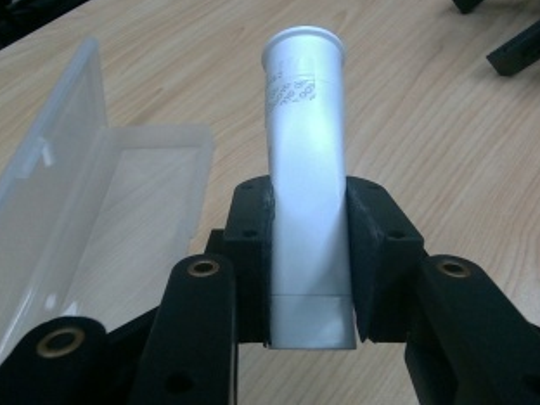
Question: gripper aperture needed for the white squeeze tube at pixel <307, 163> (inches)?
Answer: 0.7in

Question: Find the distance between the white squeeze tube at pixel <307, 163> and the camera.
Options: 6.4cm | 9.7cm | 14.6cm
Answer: 9.7cm

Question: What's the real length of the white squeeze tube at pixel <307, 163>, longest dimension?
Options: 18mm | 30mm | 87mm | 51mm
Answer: 87mm

